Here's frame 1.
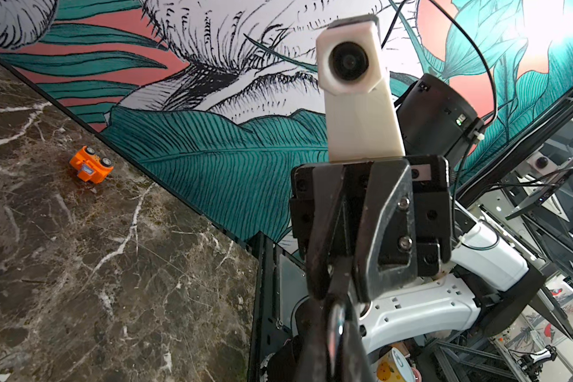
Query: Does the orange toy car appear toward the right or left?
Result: left
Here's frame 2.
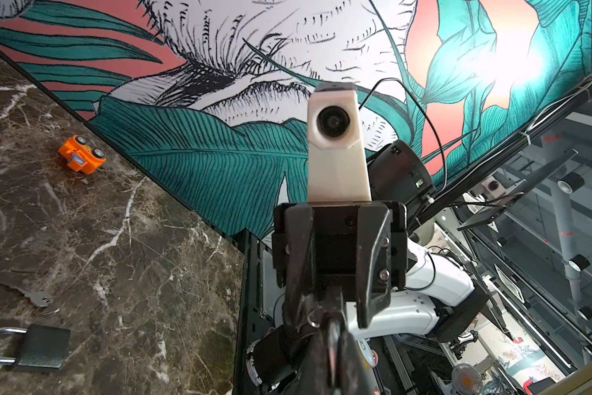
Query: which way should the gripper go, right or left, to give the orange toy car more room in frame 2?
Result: right
